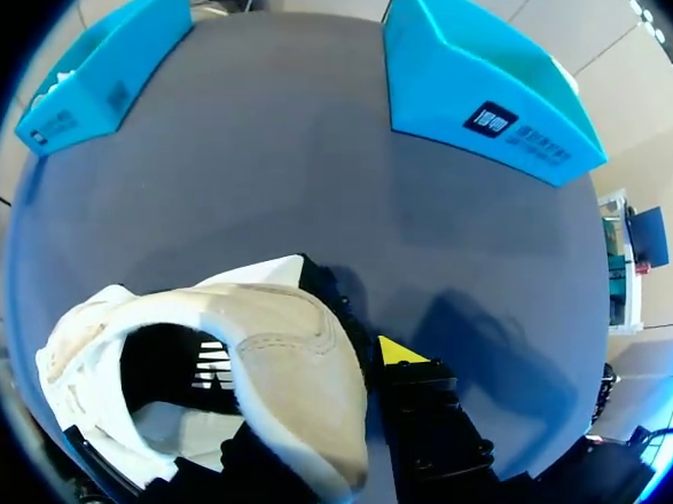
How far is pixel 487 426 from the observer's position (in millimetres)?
215

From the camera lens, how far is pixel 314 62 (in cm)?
27.3

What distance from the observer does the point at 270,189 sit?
0.761 ft

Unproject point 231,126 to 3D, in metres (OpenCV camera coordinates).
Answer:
(-0.127, -0.146, 0.238)

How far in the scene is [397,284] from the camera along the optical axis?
0.233 meters

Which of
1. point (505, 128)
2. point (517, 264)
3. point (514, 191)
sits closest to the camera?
point (505, 128)

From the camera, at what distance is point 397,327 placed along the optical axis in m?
0.226

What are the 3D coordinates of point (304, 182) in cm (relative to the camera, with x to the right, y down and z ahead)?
(-3.3, -7.0, 23.8)

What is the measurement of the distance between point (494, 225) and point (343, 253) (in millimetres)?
206

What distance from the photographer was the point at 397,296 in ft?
0.758

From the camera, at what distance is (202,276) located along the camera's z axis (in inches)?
8.17

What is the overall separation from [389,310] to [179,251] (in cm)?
21.9

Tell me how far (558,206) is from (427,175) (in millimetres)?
313

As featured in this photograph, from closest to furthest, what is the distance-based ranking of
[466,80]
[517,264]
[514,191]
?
1. [466,80]
2. [517,264]
3. [514,191]

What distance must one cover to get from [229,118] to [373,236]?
22.2cm

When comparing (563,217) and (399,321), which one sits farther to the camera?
(563,217)

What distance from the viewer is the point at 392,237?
24.1 cm

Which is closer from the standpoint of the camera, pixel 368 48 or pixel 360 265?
pixel 360 265

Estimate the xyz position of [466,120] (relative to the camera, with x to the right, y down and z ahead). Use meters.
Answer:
(0.149, -0.155, 0.223)

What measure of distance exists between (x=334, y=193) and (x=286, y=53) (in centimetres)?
25.7

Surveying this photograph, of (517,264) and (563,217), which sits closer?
(517,264)

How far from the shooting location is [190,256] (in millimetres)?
209

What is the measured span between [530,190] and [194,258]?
47.7 cm
